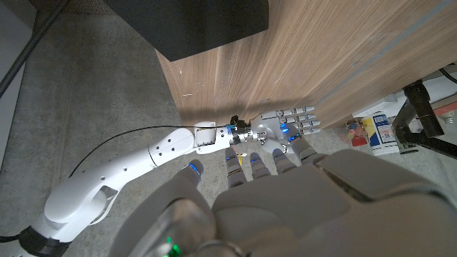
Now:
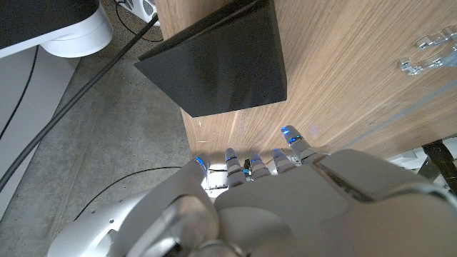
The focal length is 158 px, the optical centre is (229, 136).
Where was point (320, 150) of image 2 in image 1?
[305, 100]
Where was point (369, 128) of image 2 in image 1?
[355, 68]
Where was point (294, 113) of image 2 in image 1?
[279, 52]
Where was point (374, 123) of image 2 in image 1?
[360, 62]
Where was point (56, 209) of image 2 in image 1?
[49, 180]
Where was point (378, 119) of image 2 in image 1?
[364, 57]
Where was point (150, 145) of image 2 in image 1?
[136, 111]
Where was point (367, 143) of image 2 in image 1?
[352, 87]
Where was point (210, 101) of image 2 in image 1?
[186, 36]
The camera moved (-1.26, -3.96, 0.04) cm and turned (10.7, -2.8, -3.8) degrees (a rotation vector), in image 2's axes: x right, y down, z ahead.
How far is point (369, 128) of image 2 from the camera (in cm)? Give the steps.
Same point in image 1: (355, 68)
Lens distortion: small, but non-square pixels can throw off triangulation
Depth: about 39.2 cm
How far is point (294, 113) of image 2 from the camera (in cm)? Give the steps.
Same point in image 1: (279, 52)
Lens distortion: small, but non-square pixels can throw off triangulation
Depth: about 32.9 cm
